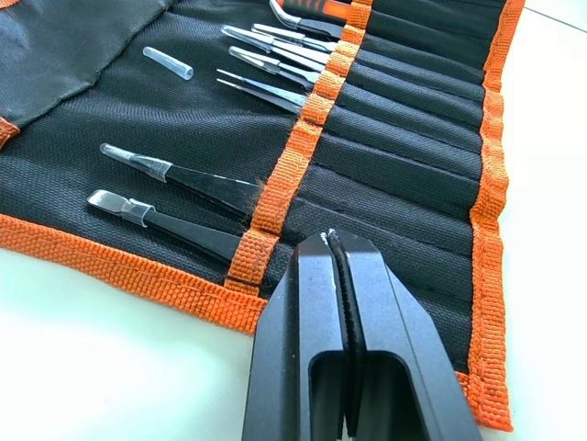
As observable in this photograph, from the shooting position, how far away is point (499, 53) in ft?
0.532

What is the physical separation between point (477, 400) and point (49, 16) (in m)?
0.196

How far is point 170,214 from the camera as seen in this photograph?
111 millimetres

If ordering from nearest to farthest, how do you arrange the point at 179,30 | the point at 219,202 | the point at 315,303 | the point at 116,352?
the point at 315,303, the point at 116,352, the point at 219,202, the point at 179,30

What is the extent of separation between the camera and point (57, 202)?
100 mm

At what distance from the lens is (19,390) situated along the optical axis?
3.15 inches

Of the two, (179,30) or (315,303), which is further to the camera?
(179,30)

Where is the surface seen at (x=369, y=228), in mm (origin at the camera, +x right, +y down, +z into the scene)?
(24, 3, 114)

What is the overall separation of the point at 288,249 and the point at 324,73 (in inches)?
3.01

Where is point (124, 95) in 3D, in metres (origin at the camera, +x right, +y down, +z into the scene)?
(-0.063, -0.046, 0.133)

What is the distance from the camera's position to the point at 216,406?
0.082 meters

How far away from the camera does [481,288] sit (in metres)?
0.103

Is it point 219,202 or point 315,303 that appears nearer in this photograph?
point 315,303

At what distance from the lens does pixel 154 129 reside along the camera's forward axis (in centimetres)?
12.5

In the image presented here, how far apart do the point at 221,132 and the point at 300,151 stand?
0.029 m

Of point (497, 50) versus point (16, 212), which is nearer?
point (16, 212)

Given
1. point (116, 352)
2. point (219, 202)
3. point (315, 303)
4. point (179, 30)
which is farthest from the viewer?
point (179, 30)

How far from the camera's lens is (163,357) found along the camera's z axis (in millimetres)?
87

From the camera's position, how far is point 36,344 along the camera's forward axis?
8.5 cm

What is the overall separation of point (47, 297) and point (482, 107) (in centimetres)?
16.5

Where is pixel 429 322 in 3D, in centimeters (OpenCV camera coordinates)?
(2.4, 1.8, 6.3)

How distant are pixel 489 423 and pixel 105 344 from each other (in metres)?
0.094

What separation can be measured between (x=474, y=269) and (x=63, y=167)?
5.03 inches
